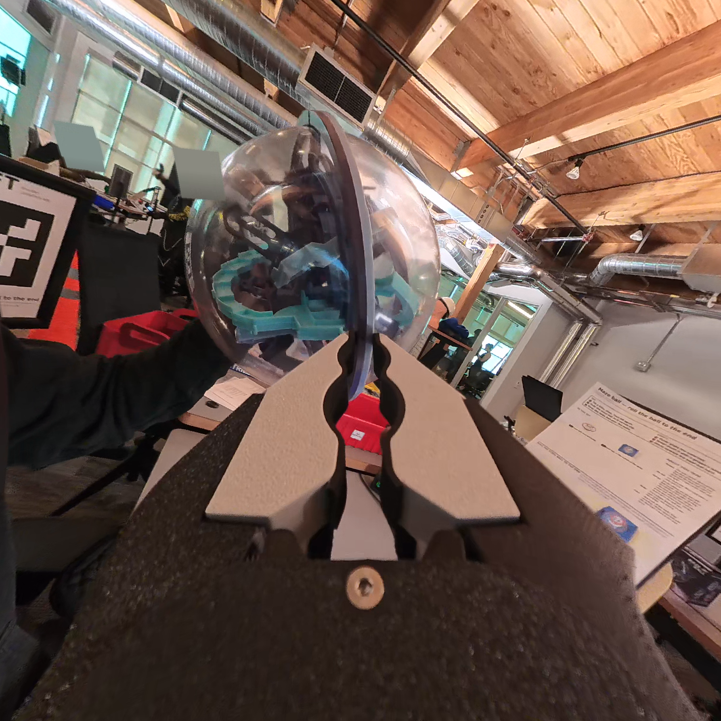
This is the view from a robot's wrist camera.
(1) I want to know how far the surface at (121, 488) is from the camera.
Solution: It's roughly 1.435 m from the lens.
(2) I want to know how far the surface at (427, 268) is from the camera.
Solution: It's roughly 0.166 m from the lens.
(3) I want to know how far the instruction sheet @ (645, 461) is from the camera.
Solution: It's roughly 0.585 m from the lens.
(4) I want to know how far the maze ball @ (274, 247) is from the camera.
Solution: It's roughly 0.147 m from the lens.
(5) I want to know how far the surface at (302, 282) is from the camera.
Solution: It's roughly 0.148 m from the lens.
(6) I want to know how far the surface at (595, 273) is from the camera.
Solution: It's roughly 3.802 m from the lens.
